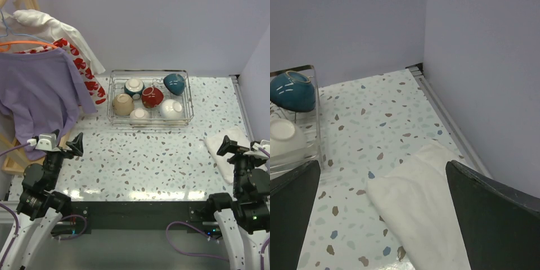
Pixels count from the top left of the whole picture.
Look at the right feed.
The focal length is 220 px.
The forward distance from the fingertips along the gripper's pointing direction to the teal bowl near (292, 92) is 33 centimeters.
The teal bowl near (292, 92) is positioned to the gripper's left.
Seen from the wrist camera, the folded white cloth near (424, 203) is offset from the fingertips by 8 centimeters right.
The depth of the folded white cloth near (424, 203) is 40 centimeters.
